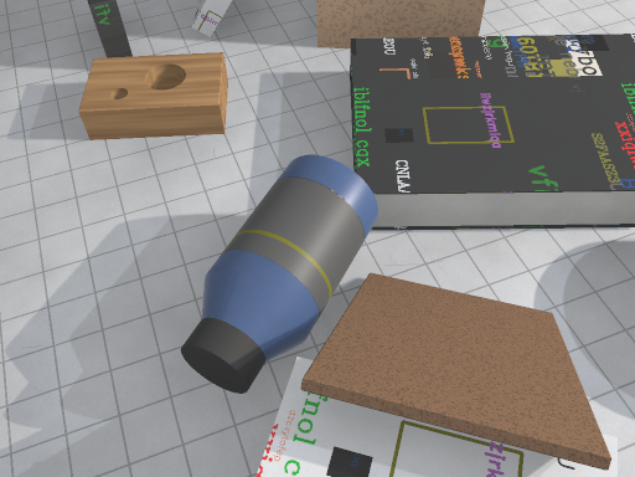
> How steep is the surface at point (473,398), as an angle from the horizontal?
Approx. 40 degrees
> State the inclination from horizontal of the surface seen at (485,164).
Approx. 0 degrees
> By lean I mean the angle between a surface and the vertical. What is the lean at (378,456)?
Approx. 90 degrees
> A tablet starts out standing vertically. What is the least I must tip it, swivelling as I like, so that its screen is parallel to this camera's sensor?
Approx. 52 degrees
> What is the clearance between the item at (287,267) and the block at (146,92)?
Approx. 70 millimeters
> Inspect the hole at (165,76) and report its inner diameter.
Approx. 23 millimeters
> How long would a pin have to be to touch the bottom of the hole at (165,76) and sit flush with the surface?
Approx. 12 millimeters
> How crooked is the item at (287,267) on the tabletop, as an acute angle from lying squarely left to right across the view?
Approx. 63 degrees
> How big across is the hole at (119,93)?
Approx. 10 millimeters
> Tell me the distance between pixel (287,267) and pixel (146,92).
Approx. 161 millimeters
